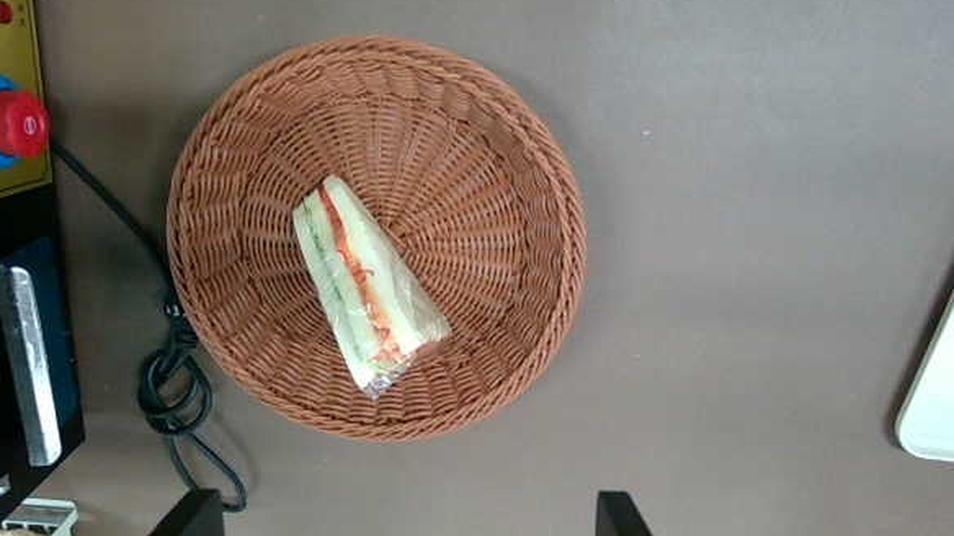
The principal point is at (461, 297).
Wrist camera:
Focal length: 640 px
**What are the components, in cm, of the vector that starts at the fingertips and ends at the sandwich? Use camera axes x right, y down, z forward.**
(-5.0, -6.0, 25.0)

